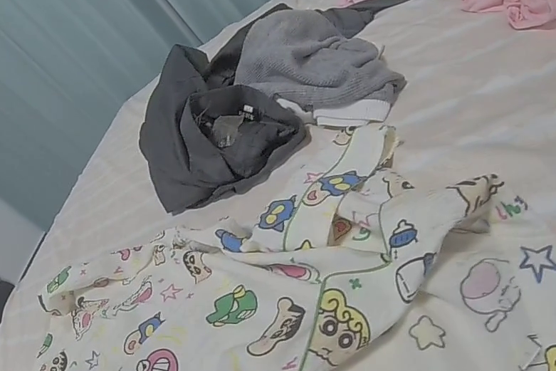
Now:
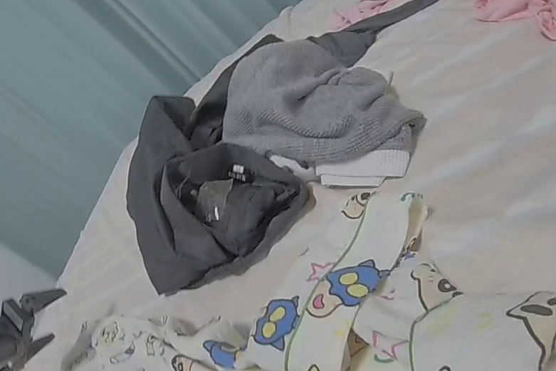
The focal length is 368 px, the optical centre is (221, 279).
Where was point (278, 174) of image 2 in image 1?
[282, 114]
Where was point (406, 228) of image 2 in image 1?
[382, 149]
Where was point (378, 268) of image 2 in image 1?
[358, 176]
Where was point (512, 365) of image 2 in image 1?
[447, 212]
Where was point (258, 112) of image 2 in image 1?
[268, 64]
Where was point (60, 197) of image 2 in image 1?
[54, 148]
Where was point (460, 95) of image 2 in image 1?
[435, 65]
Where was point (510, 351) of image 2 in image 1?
[446, 204]
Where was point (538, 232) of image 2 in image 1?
[478, 154]
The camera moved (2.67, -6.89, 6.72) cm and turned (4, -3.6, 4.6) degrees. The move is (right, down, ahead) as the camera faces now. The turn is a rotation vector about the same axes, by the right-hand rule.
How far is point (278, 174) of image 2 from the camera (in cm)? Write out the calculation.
Same point in image 1: (282, 114)
Lens distortion: too large to triangulate
Depth ≈ 34.1 cm
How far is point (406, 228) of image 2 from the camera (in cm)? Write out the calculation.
Same point in image 1: (382, 149)
Lens distortion: too large to triangulate
Depth ≈ 21.8 cm
